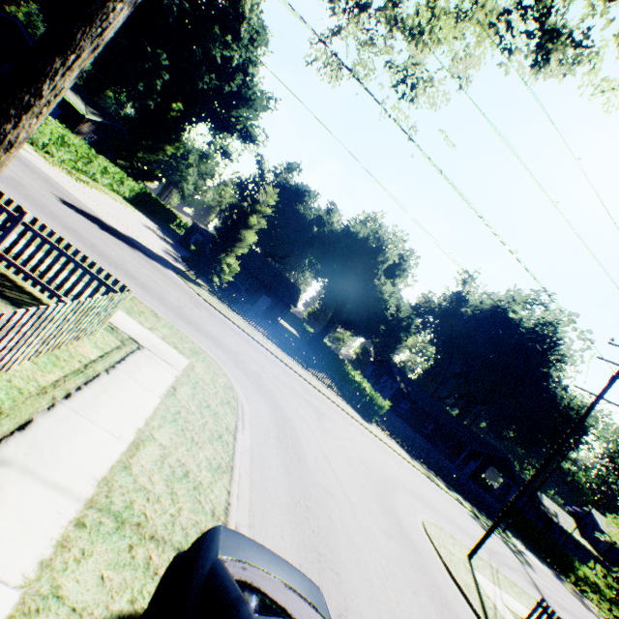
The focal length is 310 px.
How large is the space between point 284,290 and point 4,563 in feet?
114

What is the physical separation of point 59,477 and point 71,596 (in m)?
1.29

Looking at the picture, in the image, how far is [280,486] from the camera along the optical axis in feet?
23.7

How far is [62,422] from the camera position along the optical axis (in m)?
4.26

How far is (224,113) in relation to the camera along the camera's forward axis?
47.5m

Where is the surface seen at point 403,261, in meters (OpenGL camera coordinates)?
(15.50, 7.87, -50.88)

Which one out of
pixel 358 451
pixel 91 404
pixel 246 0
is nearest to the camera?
pixel 91 404

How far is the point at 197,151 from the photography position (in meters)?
78.7

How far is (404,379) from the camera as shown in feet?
146

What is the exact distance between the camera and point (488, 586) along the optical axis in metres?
11.7

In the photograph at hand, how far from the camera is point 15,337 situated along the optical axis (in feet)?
12.8

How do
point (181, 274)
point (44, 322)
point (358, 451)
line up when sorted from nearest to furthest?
point (44, 322) < point (358, 451) < point (181, 274)

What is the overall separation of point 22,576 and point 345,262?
1612 inches

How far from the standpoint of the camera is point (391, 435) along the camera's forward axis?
27250 mm

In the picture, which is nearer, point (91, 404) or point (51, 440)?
point (51, 440)

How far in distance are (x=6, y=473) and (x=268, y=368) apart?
13.2 metres

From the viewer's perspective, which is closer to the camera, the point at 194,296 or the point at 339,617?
the point at 339,617

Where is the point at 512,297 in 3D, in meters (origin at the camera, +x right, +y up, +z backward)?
(40.12, 2.39, -61.28)

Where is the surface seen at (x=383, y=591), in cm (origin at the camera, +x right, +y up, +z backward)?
(158, -600, -659)

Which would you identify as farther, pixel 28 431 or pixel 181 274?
pixel 181 274

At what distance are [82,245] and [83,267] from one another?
6.25 metres

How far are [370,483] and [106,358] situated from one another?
10710 millimetres

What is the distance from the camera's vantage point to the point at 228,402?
8773mm
